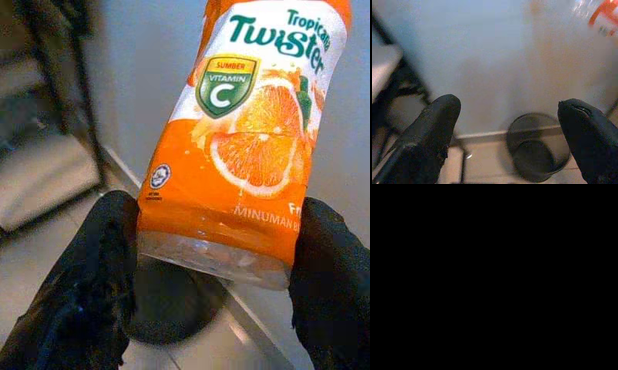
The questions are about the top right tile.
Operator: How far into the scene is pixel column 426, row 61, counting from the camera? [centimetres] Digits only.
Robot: 49.5
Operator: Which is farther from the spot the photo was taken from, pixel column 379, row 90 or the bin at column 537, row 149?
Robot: bin at column 537, row 149
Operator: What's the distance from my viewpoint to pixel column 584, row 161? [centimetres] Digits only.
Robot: 7.3
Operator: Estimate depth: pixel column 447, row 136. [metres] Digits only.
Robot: 0.081
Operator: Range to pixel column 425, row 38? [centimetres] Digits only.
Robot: 43.7
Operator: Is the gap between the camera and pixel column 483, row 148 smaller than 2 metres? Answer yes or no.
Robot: Yes
